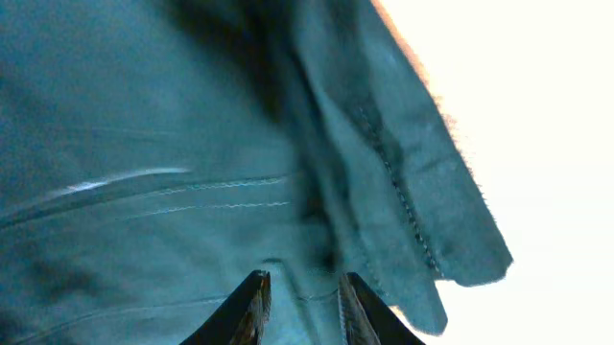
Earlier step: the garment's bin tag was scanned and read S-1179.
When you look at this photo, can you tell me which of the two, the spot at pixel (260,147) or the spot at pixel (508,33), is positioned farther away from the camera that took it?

For the spot at pixel (260,147) versus the spot at pixel (508,33), the deeper object is the spot at pixel (260,147).

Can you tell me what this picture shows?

A close-up of dark blue-grey fabric with folds and stitched seams lying on a pale surface, with the dark tips of a gripper at the bottom edge.

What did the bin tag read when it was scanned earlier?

The bin tag read S-1179.

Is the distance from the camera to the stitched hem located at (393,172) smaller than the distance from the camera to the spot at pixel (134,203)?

Yes.

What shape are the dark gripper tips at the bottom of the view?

They are narrow and taper towards their upper ends.

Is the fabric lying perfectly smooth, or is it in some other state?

Creased and partly folded over

